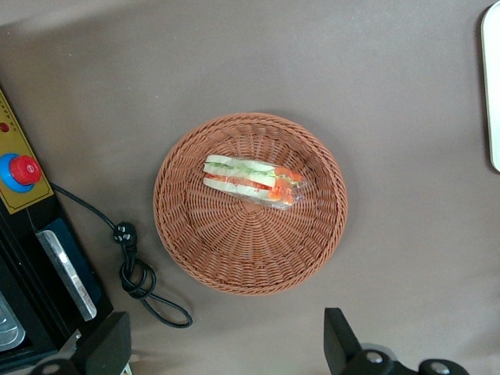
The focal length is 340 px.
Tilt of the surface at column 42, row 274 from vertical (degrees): 1
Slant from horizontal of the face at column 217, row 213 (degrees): 2
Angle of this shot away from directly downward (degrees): 16
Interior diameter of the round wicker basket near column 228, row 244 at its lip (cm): 27
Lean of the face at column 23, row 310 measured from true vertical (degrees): 88
